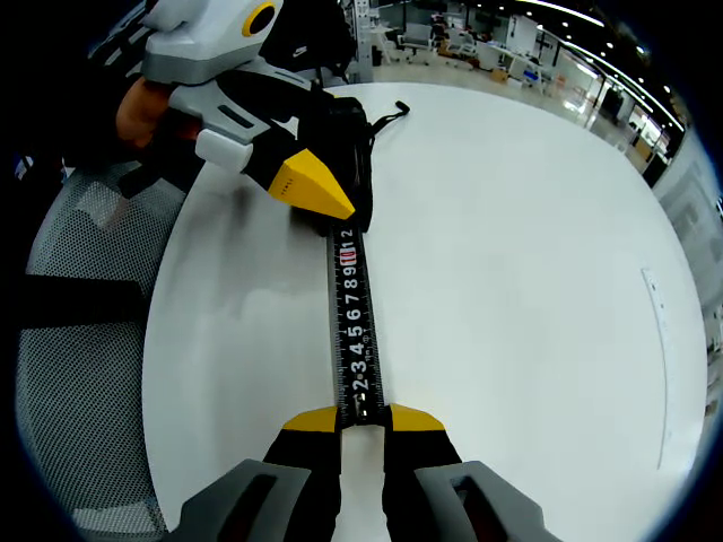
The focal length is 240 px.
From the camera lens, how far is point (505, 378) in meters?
0.127

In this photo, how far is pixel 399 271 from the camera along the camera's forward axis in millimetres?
160

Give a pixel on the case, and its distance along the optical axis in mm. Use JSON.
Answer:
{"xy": [346, 141], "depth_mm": 135}

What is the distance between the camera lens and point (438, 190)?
0.189 meters

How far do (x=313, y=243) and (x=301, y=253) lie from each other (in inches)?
0.48

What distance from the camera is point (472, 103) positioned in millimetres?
275

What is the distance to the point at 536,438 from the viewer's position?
107 millimetres

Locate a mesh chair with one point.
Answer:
(78,374)

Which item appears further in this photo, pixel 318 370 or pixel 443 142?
pixel 443 142

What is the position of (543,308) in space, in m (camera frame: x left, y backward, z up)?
(-0.135, -0.143, -0.016)

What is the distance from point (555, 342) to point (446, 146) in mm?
218

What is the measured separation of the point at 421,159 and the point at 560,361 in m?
0.216

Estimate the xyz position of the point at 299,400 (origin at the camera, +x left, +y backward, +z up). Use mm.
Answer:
(39, -129, -67)

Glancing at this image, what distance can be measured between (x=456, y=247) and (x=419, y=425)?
127 mm

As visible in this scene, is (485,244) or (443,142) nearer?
(485,244)

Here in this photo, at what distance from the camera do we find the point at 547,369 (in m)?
0.125

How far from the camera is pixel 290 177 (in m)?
0.119

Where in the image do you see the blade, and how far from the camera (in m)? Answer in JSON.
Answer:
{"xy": [353, 339], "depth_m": 0.122}

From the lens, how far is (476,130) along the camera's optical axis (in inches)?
9.23
